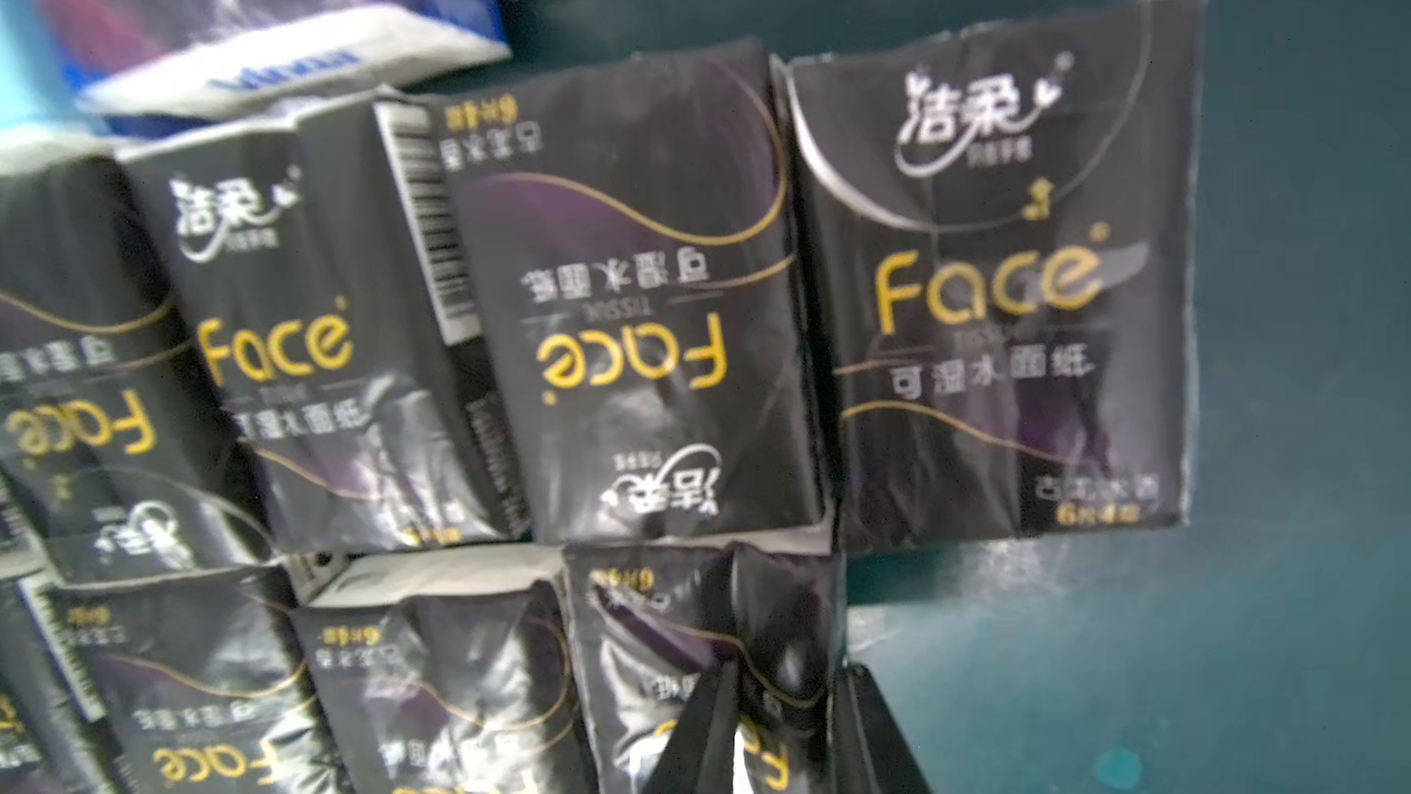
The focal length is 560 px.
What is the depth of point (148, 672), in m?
0.106
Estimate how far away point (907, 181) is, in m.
0.067
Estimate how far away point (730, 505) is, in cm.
8.1
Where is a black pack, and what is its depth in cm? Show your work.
Pixel: (1000, 146)
Edge pixels: (821, 286), (1191, 252)
Size in pixels = sqrt((1191 - 821)^2 + (286 - 252)^2) = 372 px
True size: about 4.4 cm
Distance from the camera = focal length * true size / size in pixels = 560 * 4.4 / 372 = 6.6 cm
